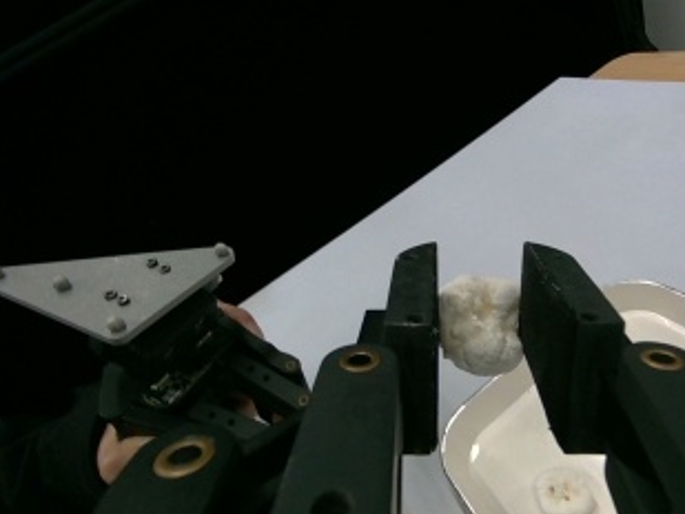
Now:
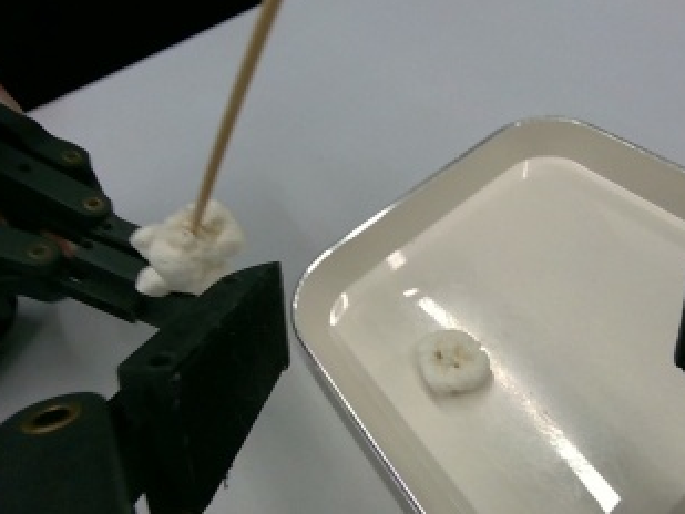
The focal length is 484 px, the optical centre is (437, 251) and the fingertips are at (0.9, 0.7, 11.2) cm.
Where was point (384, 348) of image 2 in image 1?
[511, 483]
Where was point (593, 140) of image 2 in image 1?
[668, 298]
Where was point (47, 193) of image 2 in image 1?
[279, 395]
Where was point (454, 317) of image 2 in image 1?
[563, 459]
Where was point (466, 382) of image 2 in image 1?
[575, 512]
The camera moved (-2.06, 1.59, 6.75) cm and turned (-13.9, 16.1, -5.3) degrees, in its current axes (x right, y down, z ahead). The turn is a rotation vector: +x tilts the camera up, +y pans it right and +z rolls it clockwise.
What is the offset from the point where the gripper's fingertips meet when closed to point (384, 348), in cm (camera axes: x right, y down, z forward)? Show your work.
Same point in image 1: (511, 483)
Lens distortion: small
Corrected for the turn = (511, 483) rotated by (13.9, -16.1, 5.3) degrees = (358, 350)
Disparity in x = 358 - 384 = -26 px
Pixels from centre = 358 - 437 = -79 px
Depth = (focal length * move right - pixels from centre * move ahead) / disparity = (484 * (-2.06) - (-79) * 6.75) / (-26) = (-997.04 - (-533.25)) / (-26) = -463.79 / (-26) = 17.8 cm
Right of the camera = (x - centre x) * depth / focal length = (384 - 437) * 17.8 / 484 = -1.9 cm
Down from the camera = (y - centre y) * depth / focal length = (348 - 251) * 17.8 / 484 = 3.6 cm
Offset = (right, down, depth) - fingertips = (-1.9, 3.6, 17.8) - (0.9, 0.7, 11.2) = (-2.8, 2.9, 6.6) cm
Would the fingertips close on that exact spot? no
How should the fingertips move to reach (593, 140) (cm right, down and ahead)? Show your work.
Same point in image 1: (668, 298)
Lens distortion: small
Corrected for the turn = (668, 298) rotated by (13.9, -16.1, 5.3) degrees = (518, 194)
Disparity in x = 518 - 593 = -75 px
Pixels from centre = 518 - 437 = 81 px
Depth = (focal length * move right - pixels from centre * move ahead) / disparity = (484 * (-2.06) - 81 * 6.75) / (-75) = (-997.04 - 546.75) / (-75) = -1543.79 / (-75) = 20.6 cm
Right of the camera = (x - centre x) * depth / focal length = (593 - 437) * 20.6 / 484 = 6.6 cm
Down from the camera = (y - centre y) * depth / focal length = (140 - 251) * 20.6 / 484 = -4.7 cm
Offset = (right, down, depth) - fingertips = (6.6, -4.7, 20.6) - (0.9, 0.7, 11.2) = (5.7, -5.4, 9.4) cm
Would the fingertips close on that exact spot? no
